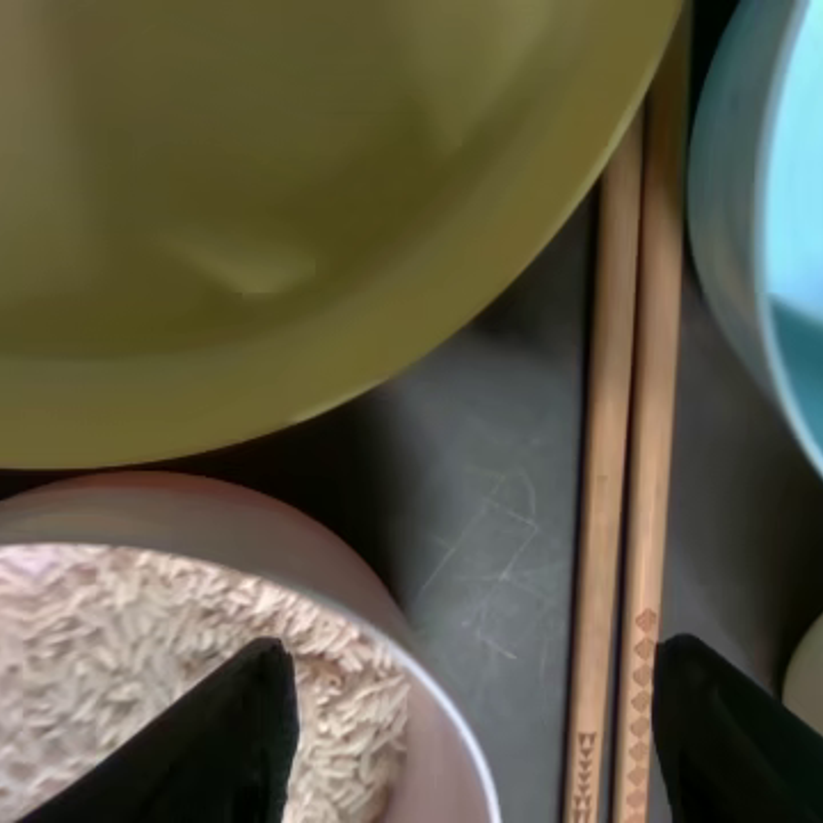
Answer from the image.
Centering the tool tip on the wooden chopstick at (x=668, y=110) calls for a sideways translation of 3 cm right.
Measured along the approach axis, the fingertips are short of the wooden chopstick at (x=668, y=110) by 6 cm.
